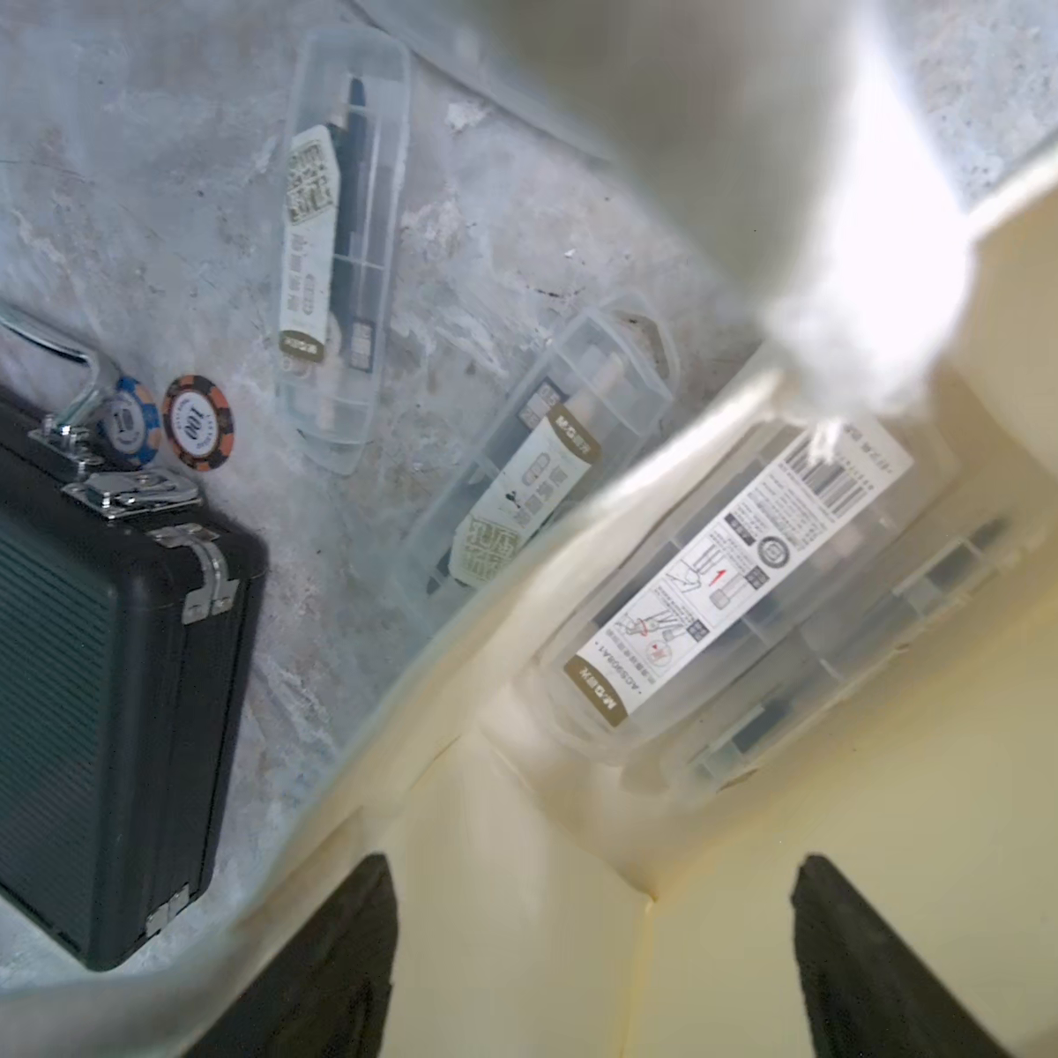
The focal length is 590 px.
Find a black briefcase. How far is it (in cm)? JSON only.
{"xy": [6, 597], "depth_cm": 24.4}
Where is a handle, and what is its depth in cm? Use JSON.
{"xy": [65, 428], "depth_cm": 26.2}
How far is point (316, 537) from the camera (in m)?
0.266
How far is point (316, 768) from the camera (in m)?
0.295
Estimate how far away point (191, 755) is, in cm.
27.3
